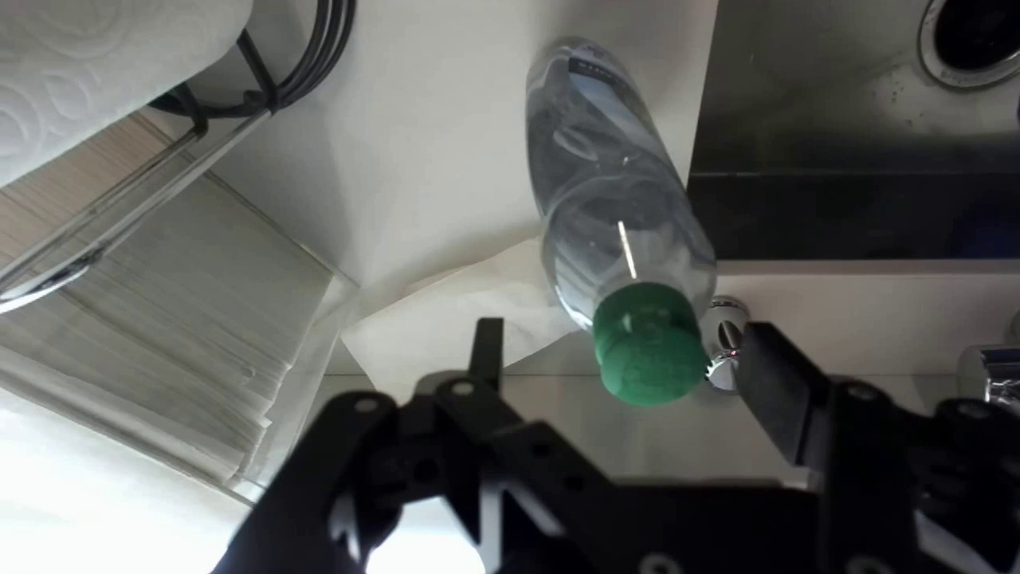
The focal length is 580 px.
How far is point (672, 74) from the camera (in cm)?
32.7
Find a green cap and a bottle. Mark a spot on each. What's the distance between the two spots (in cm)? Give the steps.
Green cap: at (653, 359), depth ~ 14.9 cm
Bottle: at (628, 257), depth ~ 17.2 cm
Offset in the image plane ~ 2.7 cm
Depth offset = 17.2 - 14.9 = 2.3 cm
Straight-line distance = sqrt(offset in the image plane**2 + depth offset**2) = sqrt(2.7**2 + 2.3**2) = 3.5 cm
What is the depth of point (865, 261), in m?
0.425
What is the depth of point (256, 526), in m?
0.083
